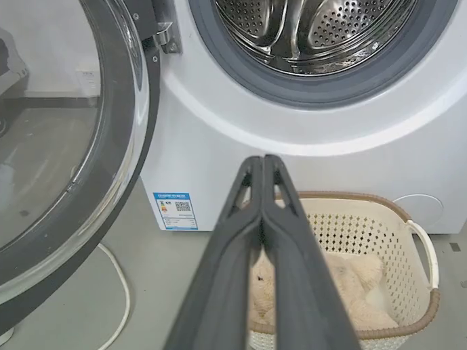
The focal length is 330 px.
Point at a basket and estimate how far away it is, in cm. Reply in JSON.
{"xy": [363, 226], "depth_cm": 60.5}
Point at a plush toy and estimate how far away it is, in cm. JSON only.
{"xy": [357, 271], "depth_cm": 55.2}
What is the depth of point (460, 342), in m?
0.525
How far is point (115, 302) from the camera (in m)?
0.601
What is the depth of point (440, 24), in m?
0.425
